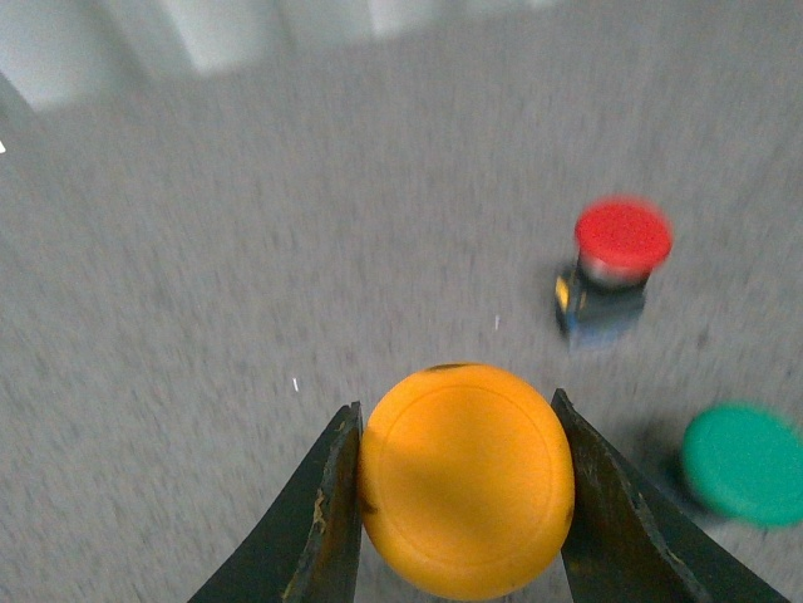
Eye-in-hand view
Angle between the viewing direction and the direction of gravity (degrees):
35
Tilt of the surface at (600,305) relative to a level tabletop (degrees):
78
